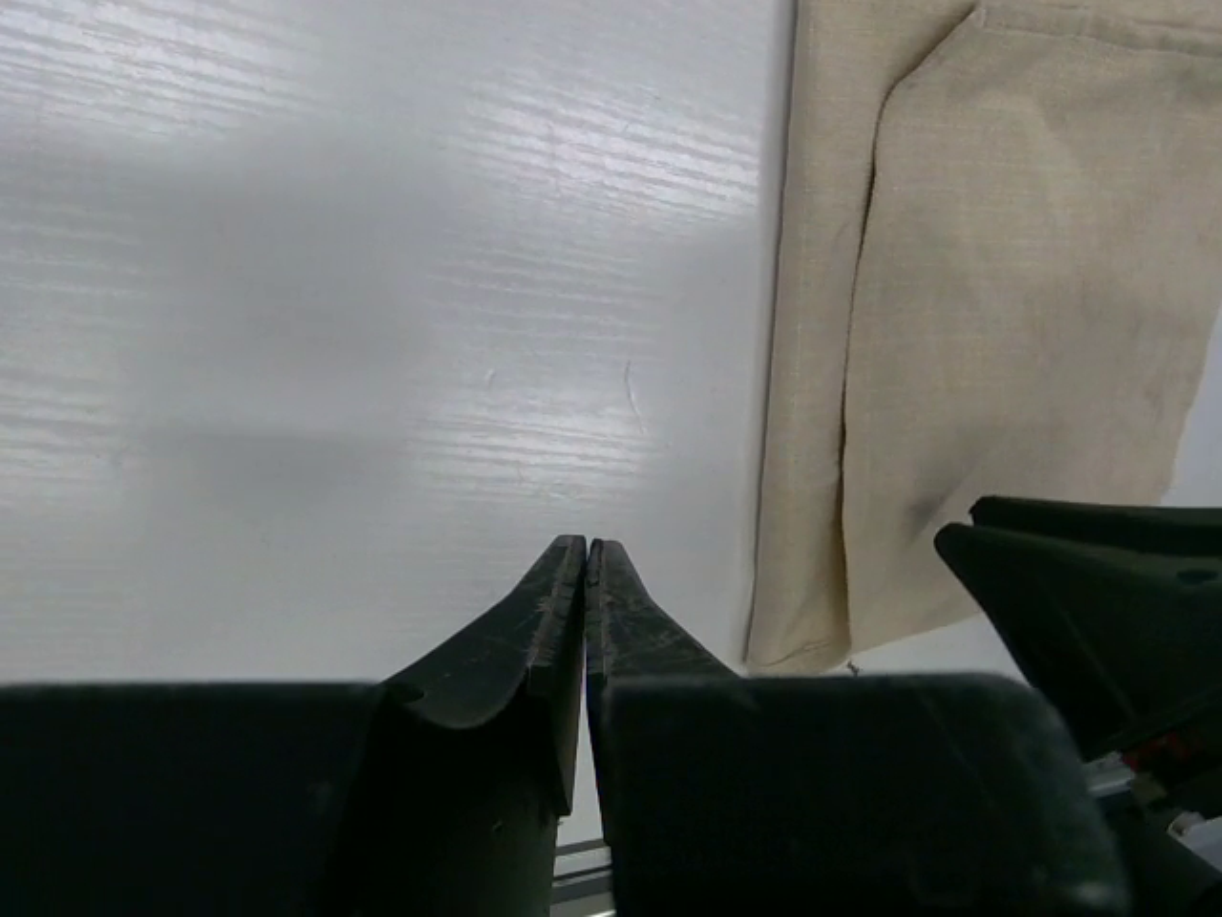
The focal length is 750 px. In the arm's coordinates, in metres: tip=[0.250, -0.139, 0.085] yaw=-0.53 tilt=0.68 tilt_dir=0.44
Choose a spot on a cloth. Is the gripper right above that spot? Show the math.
Cloth: at (995, 314)
Going straight down, the gripper lands at: (484, 441)
Error right in the picture: about 0.196 m
Error up in the picture: about 0.024 m
Picture right, in the arm's axes = (cos(yaw), sin(yaw)) = (cos(-0.53), sin(-0.53)) = (0.863, -0.506)
Picture up, in the arm's axes = (-sin(yaw), cos(yaw)) = (0.506, 0.863)
Move = error right * picture right + error up * picture up = 0.196 * (0.863, -0.506) + 0.024 * (0.506, 0.863) = (0.181, -0.078) m
New position = tip + move = (0.250, -0.139) + (0.181, -0.078) = (0.431, -0.217) m
Distance to move = sqrt(0.181^2 + (-0.078)^2) = 0.197 m
Lined up (within 0.02 m)? 0.197 >= 0.02, so no
